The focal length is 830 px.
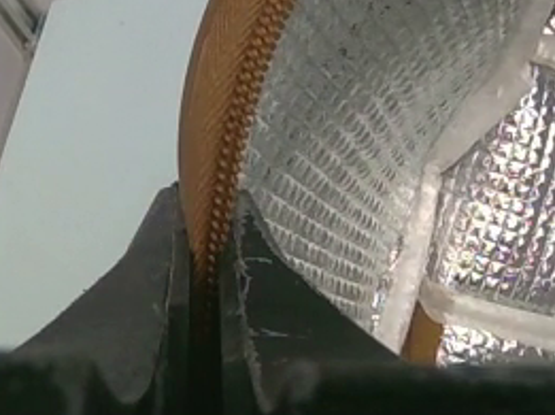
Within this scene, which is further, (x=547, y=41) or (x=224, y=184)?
(x=547, y=41)

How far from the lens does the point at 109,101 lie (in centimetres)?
67.9

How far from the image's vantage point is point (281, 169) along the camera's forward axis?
17.2cm

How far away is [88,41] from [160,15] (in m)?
0.070

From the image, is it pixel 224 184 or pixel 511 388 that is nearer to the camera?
pixel 511 388

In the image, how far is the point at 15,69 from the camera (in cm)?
78.9

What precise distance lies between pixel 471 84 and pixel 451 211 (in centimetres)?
3.8

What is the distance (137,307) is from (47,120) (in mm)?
629

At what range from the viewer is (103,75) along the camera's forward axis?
0.700 m

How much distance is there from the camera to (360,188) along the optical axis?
20.8cm

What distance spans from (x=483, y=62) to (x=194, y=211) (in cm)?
13.2

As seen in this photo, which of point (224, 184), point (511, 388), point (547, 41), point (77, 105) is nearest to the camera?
point (511, 388)

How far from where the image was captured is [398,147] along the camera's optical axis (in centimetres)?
21.5

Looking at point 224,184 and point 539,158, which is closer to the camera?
point 224,184

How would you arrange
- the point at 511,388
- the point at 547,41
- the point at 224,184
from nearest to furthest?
1. the point at 511,388
2. the point at 224,184
3. the point at 547,41

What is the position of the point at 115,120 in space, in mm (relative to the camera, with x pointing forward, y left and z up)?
(666, 132, 71)

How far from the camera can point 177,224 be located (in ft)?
0.405

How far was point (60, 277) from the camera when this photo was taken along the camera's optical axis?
597mm

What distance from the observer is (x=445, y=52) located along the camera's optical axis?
208 millimetres

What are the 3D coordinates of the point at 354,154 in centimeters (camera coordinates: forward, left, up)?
(19.8, -1.8, 1.3)

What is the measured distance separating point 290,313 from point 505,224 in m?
0.166

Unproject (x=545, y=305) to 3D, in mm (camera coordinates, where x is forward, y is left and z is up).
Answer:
(249, -77, -27)

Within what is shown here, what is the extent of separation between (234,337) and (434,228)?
6.41 inches
